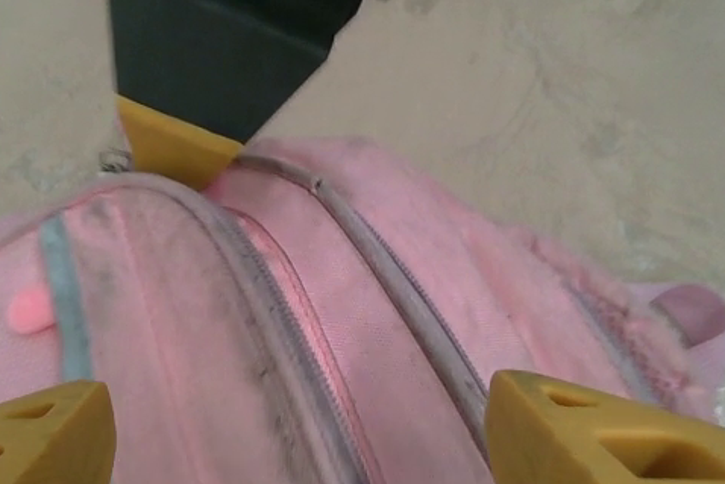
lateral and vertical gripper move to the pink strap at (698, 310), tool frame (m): right by 0.170, down by 0.086
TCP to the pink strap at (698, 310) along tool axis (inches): 5.4
